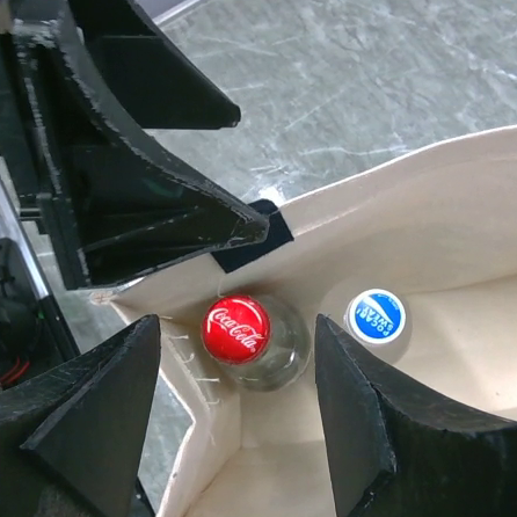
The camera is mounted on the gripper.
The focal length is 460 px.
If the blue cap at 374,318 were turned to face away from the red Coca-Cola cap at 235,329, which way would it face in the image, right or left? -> right
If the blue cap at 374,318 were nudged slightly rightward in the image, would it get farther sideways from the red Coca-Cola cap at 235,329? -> yes
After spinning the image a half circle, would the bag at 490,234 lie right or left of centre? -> left
